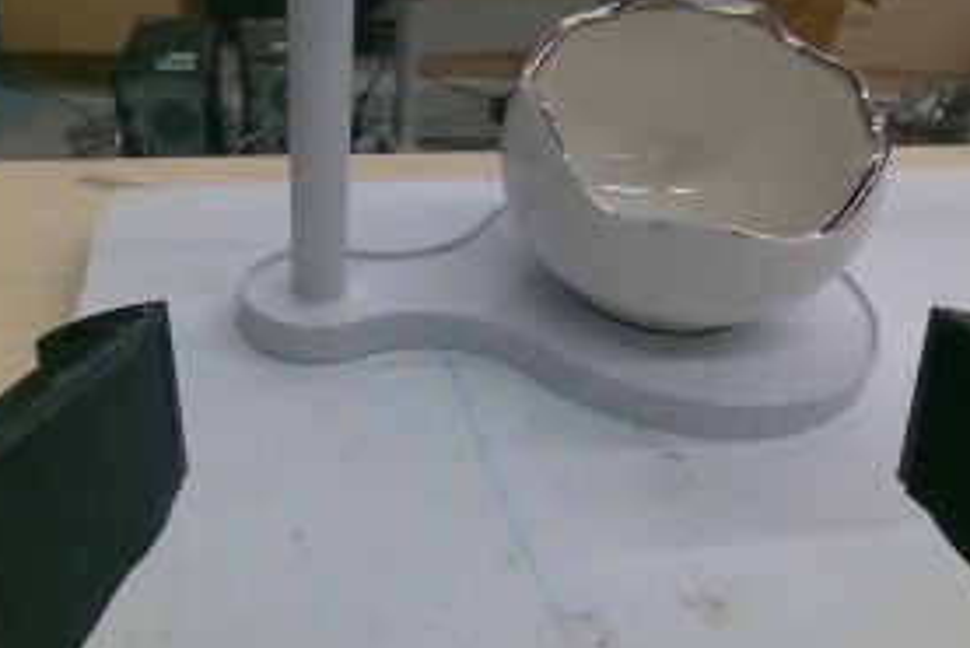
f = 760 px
Any idea how wide the eggshell-shaped bowl is? [cm] Roughly is fine. Return JSON.
=> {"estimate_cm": 13}
